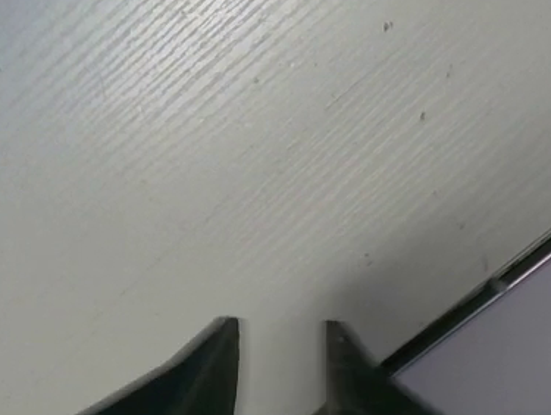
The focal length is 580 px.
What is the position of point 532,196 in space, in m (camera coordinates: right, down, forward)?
(0.100, -0.004, 0.221)

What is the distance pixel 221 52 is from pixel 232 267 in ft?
0.270

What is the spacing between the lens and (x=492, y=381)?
0.758 feet

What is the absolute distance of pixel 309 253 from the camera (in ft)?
0.757

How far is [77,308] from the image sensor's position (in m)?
0.241

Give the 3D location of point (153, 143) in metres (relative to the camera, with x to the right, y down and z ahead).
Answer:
(-0.047, -0.024, 0.228)

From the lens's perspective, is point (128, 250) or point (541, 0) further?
point (128, 250)

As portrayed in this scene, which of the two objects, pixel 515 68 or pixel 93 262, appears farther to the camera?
pixel 93 262

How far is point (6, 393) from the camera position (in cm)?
25.0

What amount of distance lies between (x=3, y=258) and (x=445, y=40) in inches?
7.64

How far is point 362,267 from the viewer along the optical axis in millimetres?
230

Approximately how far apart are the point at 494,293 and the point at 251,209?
0.339 feet

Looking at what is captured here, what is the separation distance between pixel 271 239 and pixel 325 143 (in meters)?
0.043

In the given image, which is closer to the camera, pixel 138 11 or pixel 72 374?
pixel 138 11

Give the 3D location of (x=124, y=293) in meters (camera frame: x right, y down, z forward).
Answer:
(-0.062, 0.036, 0.239)

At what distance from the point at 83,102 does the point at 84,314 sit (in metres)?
0.086

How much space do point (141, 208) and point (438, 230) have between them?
118 millimetres

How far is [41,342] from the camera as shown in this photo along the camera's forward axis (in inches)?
9.64

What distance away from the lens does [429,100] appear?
219mm

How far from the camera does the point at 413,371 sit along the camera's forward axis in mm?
233

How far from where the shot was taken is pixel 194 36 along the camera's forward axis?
22.1cm
